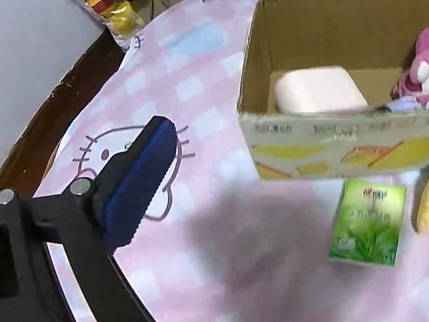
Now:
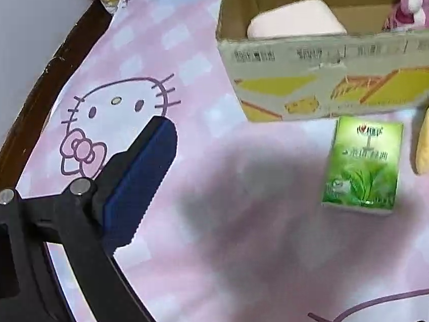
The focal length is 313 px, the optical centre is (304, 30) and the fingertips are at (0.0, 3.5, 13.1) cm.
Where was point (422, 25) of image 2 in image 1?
out of view
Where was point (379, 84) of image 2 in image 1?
[386, 151]
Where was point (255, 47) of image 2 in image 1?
[274, 121]
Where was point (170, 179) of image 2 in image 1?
[183, 226]
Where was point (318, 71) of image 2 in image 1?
[330, 142]
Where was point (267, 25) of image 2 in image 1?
[282, 90]
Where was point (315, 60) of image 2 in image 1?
[329, 133]
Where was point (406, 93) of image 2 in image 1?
[410, 159]
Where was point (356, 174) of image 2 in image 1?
[361, 234]
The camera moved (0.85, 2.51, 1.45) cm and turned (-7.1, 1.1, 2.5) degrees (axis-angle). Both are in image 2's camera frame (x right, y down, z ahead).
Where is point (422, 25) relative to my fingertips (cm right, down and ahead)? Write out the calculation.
In image 1: out of view, so can't triangulate
Depth by eye: about 27.6 cm
Right of the camera: about 11.0 cm
Down from the camera: about -0.4 cm
Offset = (right, down, depth) - fingertips = (11.0, -0.4, 27.6) - (0.0, 3.5, 13.1) = (11.0, -3.9, 14.5) cm
Between the fingers? no
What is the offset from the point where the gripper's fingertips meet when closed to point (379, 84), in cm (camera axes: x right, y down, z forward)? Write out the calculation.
In image 1: (386, 151)
Lens distortion: too large to triangulate
Depth by eye: about 22.8 cm
Right of the camera: about 5.6 cm
Down from the camera: about 4.1 cm
Offset = (right, down, depth) - fingertips = (5.6, 4.1, 22.8) - (0.0, 3.5, 13.1) = (5.6, 0.6, 9.7) cm
Between the fingers? no
